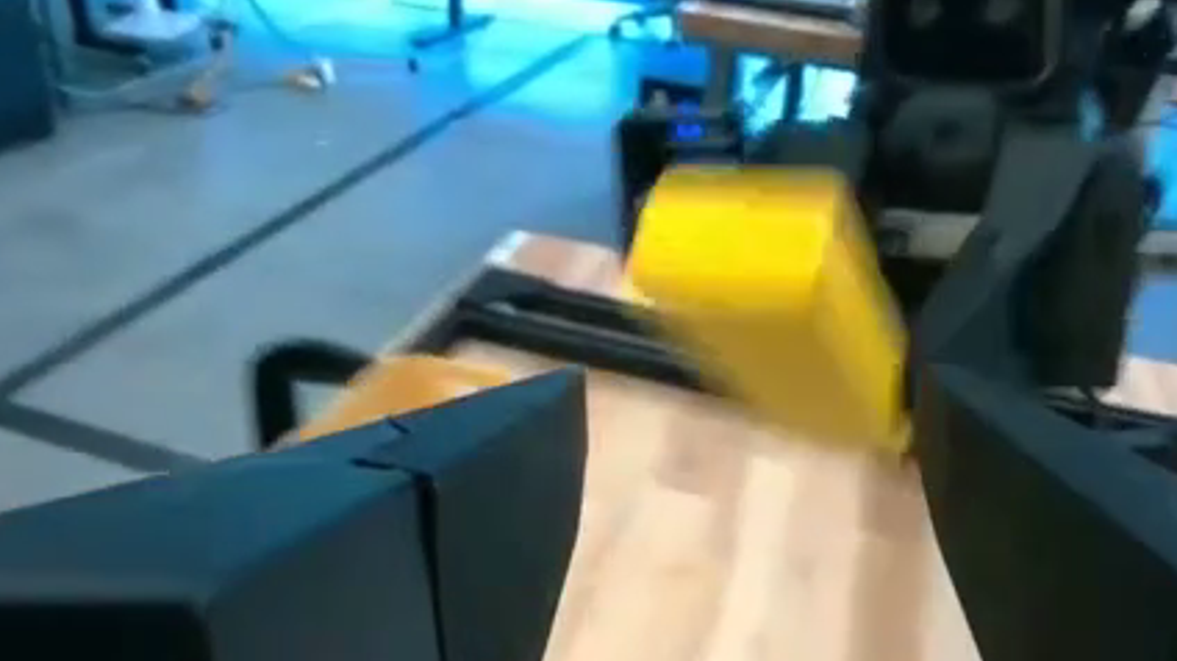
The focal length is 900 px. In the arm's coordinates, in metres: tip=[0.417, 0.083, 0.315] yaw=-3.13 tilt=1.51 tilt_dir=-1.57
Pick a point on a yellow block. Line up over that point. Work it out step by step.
Yellow block: at (756, 273)
Spot straight below the gripper: (747, 407)
Error right in the image: about -0.001 m
Error up in the image: about 0.004 m
Image right, in the arm's axes = (cos(yaw), sin(yaw)) = (cos(-3.13), sin(-3.13)) = (-1.000, -0.012)
Image up, in the arm's axes = (-sin(yaw), cos(yaw)) = (0.012, -1.000)
Move = error right * image right + error up * image up = -0.001 * (-1.000, -0.012) + 0.004 * (0.012, -1.000) = (0.001, -0.004) m
Target = tip + move = (0.417, 0.083) + (0.001, -0.004) = (0.418, 0.079) m
Length of the move = sqrt(0.001^2 + (-0.004)^2) = 0.004 m
Lined up to begin with (within 0.02 m)? 0.004 < 0.02, so yes
